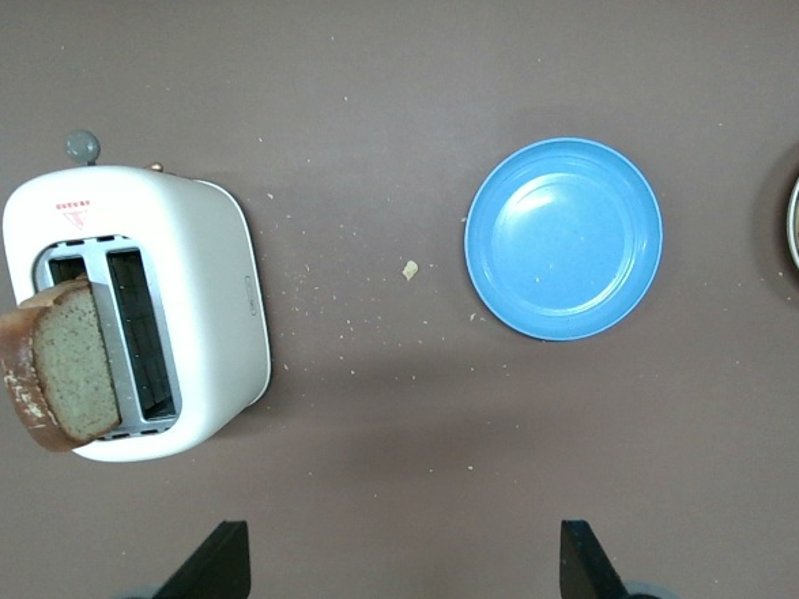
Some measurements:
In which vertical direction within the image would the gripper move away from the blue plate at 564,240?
down
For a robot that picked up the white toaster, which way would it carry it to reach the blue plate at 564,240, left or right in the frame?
right
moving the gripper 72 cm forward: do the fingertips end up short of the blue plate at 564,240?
no
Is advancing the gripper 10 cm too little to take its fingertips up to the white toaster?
yes
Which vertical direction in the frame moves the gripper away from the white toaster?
down
